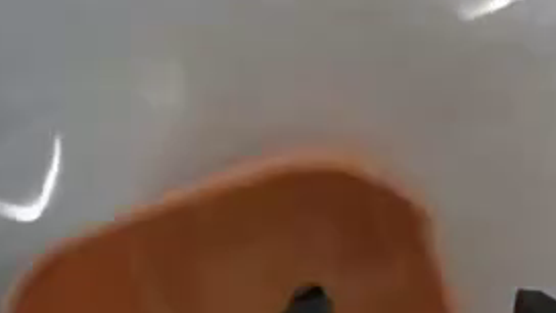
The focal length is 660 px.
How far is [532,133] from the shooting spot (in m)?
0.20

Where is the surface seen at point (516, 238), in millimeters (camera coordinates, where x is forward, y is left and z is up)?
(210, -79, -27)

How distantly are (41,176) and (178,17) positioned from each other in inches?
2.72

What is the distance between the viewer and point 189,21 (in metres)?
0.20

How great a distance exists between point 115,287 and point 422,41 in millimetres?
123

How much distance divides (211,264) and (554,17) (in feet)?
0.43

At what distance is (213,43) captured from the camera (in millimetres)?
204

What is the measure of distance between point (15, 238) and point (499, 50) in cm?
16.7

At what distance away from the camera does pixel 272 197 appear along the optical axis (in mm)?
211

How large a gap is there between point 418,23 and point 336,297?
9.1 cm

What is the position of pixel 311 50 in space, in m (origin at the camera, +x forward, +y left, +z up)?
(0.201, -0.011, 0.031)

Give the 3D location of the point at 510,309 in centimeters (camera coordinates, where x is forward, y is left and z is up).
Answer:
(21.7, -8.0, -5.3)

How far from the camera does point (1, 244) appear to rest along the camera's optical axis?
23.1 cm

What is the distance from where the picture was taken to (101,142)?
0.22 meters

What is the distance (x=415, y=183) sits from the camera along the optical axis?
0.21 m

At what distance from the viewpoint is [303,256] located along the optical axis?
0.21 m

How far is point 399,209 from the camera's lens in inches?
8.20
